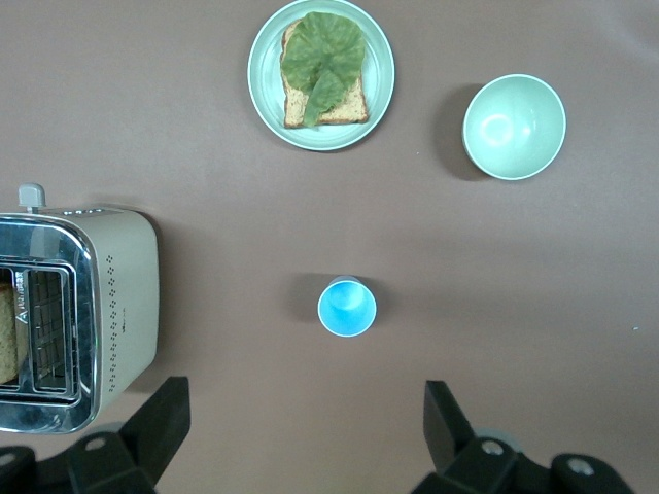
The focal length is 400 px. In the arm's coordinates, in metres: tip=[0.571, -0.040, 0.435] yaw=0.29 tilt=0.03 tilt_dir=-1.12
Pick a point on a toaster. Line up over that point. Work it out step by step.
Toaster: pixel (78, 267)
Going straight down, the gripper lands at: (324, 258)
Error right in the image ≈ -0.259 m
Error up in the image ≈ 0.020 m (as if seen from straight overhead; perspective puts the point's pixel below the landing spot)
Image right, in the arm's axes = (cos(yaw), sin(yaw)) = (cos(0.29), sin(0.29)) = (0.958, 0.286)
Image up, in the arm's axes = (-sin(yaw), cos(yaw)) = (-0.286, 0.958)
Move = error right · image right + error up · image up = -0.259 · (0.958, 0.286) + 0.020 · (-0.286, 0.958) = (-0.254, -0.055) m
Target = tip + move = (0.571, -0.040) + (-0.254, -0.055) = (0.317, -0.095) m
Distance to move = √((-0.254)² + (-0.055)²) = 0.260 m
Lined up to begin with (within 0.02 m)? 0.260 ≥ 0.02, so no
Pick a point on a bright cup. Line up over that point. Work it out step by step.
Bright cup: pixel (346, 304)
Going straight down, the gripper lands at: (324, 258)
Error right in the image ≈ 0.031 m
Error up in the image ≈ -0.067 m
Image right, in the arm's axes = (cos(yaw), sin(yaw)) = (cos(0.29), sin(0.29)) = (0.958, 0.286)
Image up, in the arm's axes = (-sin(yaw), cos(yaw)) = (-0.286, 0.958)
Move = error right · image right + error up · image up = 0.031 · (0.958, 0.286) + (-0.067) · (-0.286, 0.958) = (0.049, -0.055) m
Target = tip + move = (0.571, -0.040) + (0.049, -0.055) = (0.620, -0.095) m
Distance to move = √(0.049² + (-0.055)²) = 0.074 m
Lined up to begin with (within 0.02 m)? 0.074 ≥ 0.02, so no
